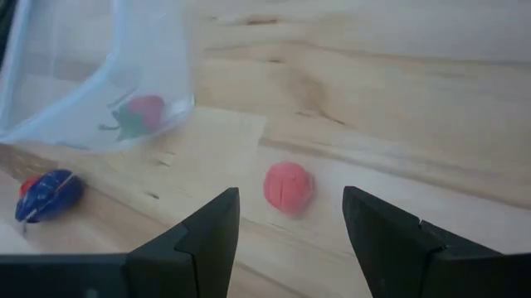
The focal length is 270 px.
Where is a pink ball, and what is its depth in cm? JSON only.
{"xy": [288, 182], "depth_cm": 15.9}
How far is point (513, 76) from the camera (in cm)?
14.0
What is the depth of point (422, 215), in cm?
14.0
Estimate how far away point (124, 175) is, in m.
0.244
